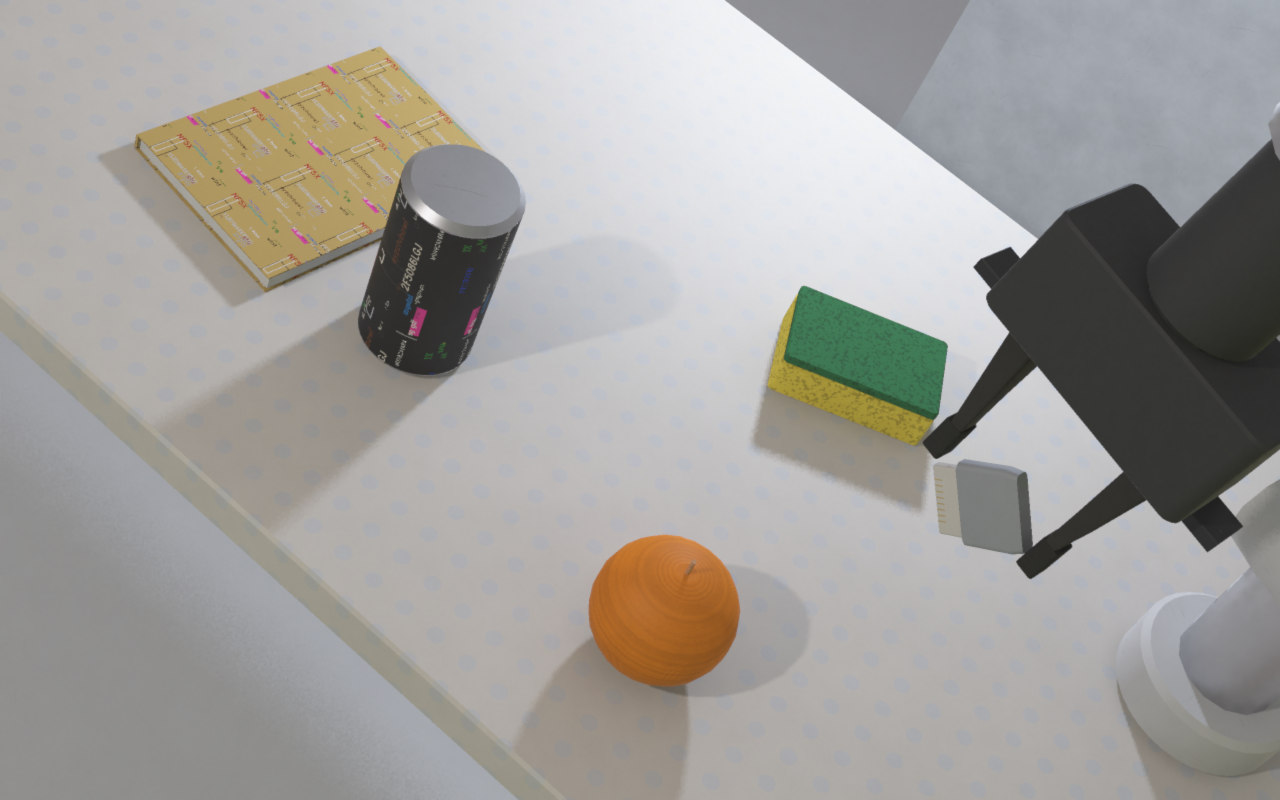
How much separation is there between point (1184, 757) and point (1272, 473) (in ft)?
0.862

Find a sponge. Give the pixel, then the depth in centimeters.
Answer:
(859, 365), 106.1 centimeters

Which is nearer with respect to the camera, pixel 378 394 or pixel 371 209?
pixel 378 394

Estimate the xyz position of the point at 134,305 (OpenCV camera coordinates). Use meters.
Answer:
(-0.272, -0.051, 0.960)

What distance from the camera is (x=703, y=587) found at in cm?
87.5

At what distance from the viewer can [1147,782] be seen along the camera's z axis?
97.8 centimetres

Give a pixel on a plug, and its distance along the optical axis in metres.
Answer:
(984,505), 0.690 metres

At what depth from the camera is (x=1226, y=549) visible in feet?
3.646

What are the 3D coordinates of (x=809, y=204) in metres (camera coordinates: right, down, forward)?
(0.113, -0.130, 1.189)

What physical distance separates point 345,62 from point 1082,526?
24.71 inches

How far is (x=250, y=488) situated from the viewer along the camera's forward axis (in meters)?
0.911

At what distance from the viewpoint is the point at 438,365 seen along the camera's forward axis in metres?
0.984

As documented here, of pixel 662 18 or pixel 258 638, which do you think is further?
pixel 258 638

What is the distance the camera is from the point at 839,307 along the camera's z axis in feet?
3.565

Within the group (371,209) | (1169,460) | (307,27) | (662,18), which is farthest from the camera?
(662,18)

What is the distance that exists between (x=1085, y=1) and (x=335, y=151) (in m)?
1.270

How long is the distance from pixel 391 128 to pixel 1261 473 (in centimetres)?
60.2

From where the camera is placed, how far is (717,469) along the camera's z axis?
1019mm

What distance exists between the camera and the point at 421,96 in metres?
1.116
